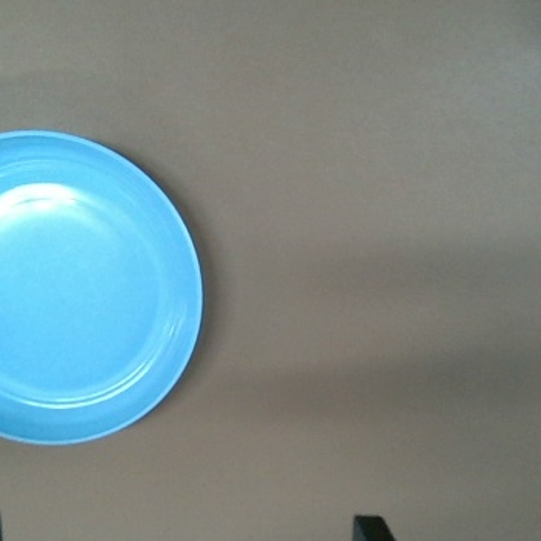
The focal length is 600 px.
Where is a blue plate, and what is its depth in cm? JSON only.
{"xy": [42, 272], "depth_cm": 38.7}
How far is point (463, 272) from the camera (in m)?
0.39
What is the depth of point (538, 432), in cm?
41.8
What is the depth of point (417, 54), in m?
0.36
